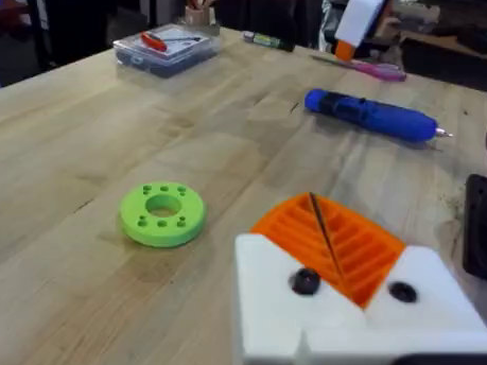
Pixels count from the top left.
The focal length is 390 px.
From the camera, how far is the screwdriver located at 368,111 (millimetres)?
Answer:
602 millimetres
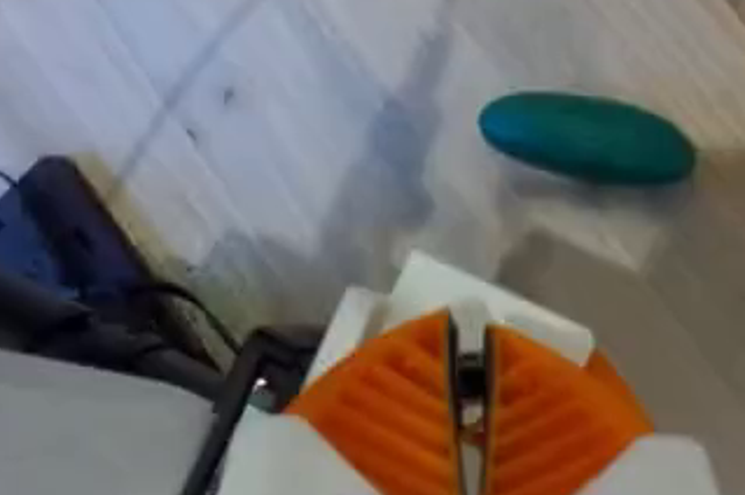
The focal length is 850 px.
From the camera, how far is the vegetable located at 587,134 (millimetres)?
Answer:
344 millimetres
